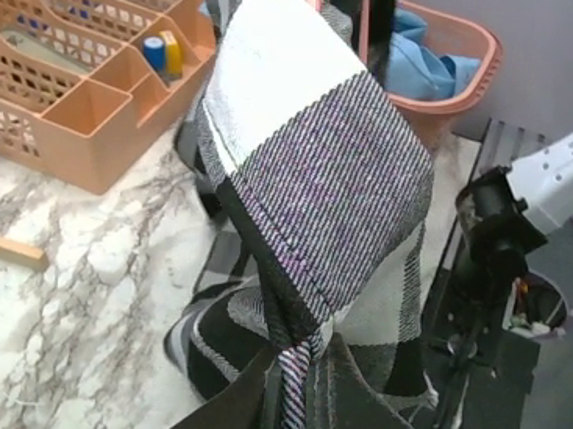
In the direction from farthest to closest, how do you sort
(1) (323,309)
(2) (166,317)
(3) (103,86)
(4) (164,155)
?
(4) (164,155) > (3) (103,86) > (2) (166,317) > (1) (323,309)

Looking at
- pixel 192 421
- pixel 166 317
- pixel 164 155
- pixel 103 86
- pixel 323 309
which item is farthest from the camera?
pixel 164 155

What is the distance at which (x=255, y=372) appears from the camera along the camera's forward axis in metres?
0.111

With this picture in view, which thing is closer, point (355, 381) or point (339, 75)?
point (355, 381)

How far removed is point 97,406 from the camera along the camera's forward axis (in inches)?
21.81

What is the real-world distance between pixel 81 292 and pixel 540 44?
62.3cm

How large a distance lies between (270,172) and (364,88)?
1.02 inches

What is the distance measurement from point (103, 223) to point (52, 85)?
0.194 m

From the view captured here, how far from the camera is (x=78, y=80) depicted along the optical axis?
738 millimetres

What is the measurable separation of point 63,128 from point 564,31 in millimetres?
598

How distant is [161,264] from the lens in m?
0.668

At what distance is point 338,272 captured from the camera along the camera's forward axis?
120mm

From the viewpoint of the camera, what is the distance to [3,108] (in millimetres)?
700

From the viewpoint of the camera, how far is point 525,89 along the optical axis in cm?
82.1

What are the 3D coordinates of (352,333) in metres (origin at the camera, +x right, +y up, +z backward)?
(0.016, -0.028, -0.144)

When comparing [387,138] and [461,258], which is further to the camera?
[461,258]

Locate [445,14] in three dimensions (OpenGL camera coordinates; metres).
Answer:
(0.187, 0.233, -0.725)

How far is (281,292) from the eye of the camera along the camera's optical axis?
119 mm

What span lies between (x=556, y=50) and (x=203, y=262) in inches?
20.20

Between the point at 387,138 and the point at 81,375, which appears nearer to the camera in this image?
the point at 387,138

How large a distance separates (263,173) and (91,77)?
66.7 centimetres

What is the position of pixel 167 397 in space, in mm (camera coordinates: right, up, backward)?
(-110, -170, -564)

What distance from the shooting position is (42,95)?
79.1cm
